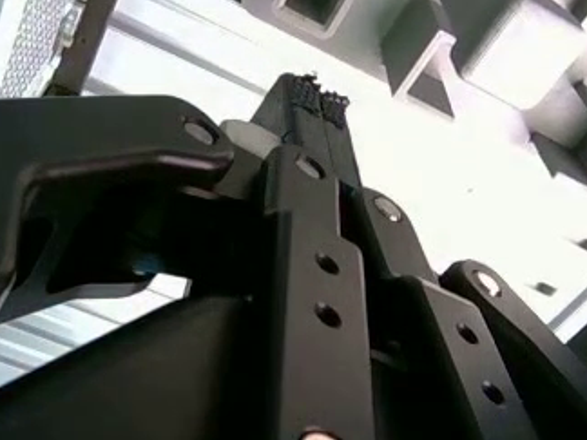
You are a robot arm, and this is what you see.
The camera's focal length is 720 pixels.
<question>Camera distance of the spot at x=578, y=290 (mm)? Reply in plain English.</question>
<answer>The distance from the camera to the spot at x=578, y=290 comes out to 467 mm.</answer>
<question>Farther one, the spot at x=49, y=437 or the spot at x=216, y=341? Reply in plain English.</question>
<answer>Out of the spot at x=49, y=437 and the spot at x=216, y=341, the one further from the camera is the spot at x=216, y=341.</answer>
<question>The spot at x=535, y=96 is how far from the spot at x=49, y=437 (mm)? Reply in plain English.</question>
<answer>Measured in 3D, the distance from the spot at x=49, y=437 to the spot at x=535, y=96 is 196 mm.</answer>
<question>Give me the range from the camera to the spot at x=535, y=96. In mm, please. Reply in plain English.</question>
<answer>In this image, the depth of the spot at x=535, y=96 is roughly 225 mm.</answer>
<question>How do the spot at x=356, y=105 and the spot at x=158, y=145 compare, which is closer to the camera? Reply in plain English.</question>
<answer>The nearer to the camera, of the spot at x=356, y=105 and the spot at x=158, y=145, is the spot at x=158, y=145.</answer>
